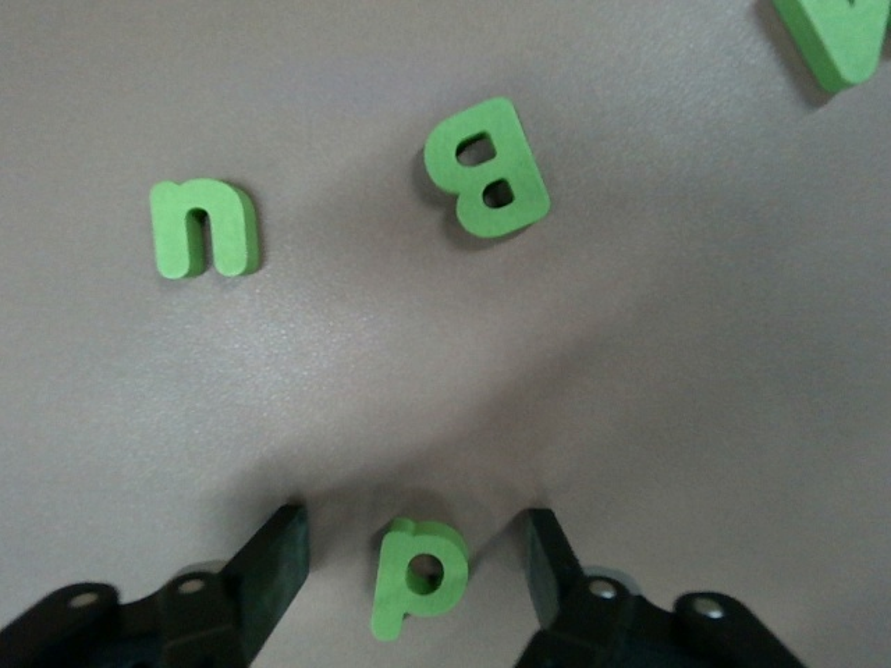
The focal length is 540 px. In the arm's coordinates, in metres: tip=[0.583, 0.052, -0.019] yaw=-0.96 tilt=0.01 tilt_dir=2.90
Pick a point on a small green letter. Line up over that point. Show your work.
Small green letter: at (404, 592)
Where the gripper would land: (416, 543)
Offset right in the image ≈ -0.002 m
Offset up in the image ≈ -0.005 m
Image right, in the arm's axes = (cos(yaw), sin(yaw)) = (cos(-0.96), sin(-0.96)) = (0.574, -0.819)
Image up, in the arm's axes = (-sin(yaw), cos(yaw)) = (0.819, 0.574)
Move = offset right × image right + offset up × image up = -0.002 × (0.574, -0.819) + (-0.005) × (0.819, 0.574) = (-0.005, -0.001) m
New position = tip + move = (0.583, 0.052) + (-0.005, -0.001) = (0.578, 0.051) m
Length of the move = √((-0.005)² + (-0.001)²) = 0.005 m
Lined up before the move (within 0.02 m)? 0.005 < 0.02, so yes
